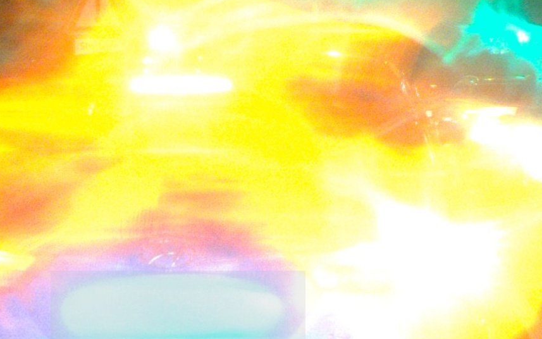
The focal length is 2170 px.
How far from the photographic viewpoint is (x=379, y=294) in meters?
5.67

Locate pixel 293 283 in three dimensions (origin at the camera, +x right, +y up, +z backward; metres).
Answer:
(0.06, -0.29, -5.64)

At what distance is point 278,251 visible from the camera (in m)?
5.63

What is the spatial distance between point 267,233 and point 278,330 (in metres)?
0.26

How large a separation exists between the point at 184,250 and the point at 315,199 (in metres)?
0.37

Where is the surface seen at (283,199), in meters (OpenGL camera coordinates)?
(0.03, -0.08, -5.63)

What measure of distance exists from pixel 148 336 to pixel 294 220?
0.48 m

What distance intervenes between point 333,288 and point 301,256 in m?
0.12

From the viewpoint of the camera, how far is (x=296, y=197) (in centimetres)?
565

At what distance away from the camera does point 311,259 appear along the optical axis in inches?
222

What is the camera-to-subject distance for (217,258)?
223 inches

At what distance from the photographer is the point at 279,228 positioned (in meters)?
5.62

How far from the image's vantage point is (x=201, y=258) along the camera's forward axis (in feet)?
18.6

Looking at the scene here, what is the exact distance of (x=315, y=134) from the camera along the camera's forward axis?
572 cm

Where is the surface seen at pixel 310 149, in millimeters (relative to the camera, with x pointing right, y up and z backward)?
(102, 52, -5645)

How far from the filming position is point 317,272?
18.5ft
